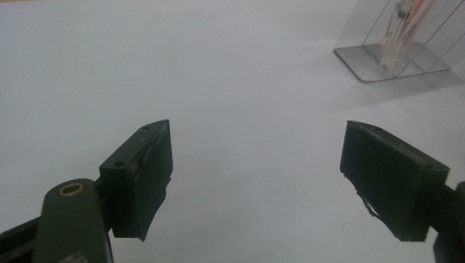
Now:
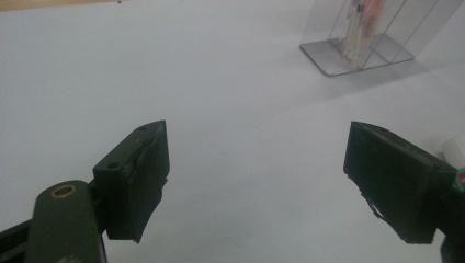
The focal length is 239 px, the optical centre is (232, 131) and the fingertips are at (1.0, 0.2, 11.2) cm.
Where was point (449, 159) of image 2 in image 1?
out of view
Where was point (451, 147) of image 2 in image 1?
out of view
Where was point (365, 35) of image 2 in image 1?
[405, 43]
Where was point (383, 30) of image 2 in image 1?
[426, 39]
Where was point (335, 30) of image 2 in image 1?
[370, 36]
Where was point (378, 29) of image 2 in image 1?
[417, 37]
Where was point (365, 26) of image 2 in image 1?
[407, 35]
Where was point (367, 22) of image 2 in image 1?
[410, 30]
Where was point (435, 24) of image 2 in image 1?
out of view
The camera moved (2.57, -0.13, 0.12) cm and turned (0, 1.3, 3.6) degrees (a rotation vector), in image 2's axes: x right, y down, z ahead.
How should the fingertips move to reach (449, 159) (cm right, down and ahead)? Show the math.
Same point in image 1: out of view, so can't triangulate
Estimated depth ≈ 17.9 cm
Right of the camera = (x − centre x) × depth ÷ focal length = (449 − 232) × 17.9 ÷ 239 = 16.3 cm
Down from the camera = (y − centre y) × depth ÷ focal length = (159 − 131) × 17.9 ÷ 239 = 2.1 cm
From the fingertips = (right, down, depth) − fingertips = (16.3, 2.1, 17.9) − (1.0, 0.2, 11.2) = (15.3, 1.9, 6.7) cm
Between the fingers? no
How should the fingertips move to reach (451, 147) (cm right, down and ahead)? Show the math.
Same point in image 1: out of view, so can't triangulate
Estimated depth ≈ 17.8 cm
Right of the camera ≈ 16.5 cm
Down from the camera ≈ 1.2 cm
From the fingertips = (right, down, depth) − fingertips = (16.5, 1.2, 17.8) − (1.0, 0.2, 11.2) = (15.5, 1.0, 6.6) cm
Between the fingers? no
